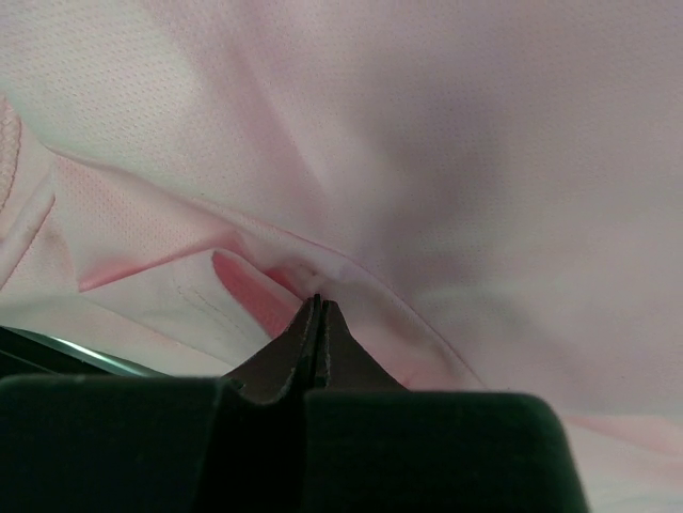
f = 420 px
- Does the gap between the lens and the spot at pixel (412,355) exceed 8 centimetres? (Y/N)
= Y.
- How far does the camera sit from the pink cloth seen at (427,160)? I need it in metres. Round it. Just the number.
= 0.12
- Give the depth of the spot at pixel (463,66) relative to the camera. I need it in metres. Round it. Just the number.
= 0.10
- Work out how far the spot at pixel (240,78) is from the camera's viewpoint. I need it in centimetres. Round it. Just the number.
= 10
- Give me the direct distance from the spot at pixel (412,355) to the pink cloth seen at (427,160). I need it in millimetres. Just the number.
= 80
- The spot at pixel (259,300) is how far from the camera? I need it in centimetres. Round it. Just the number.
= 14
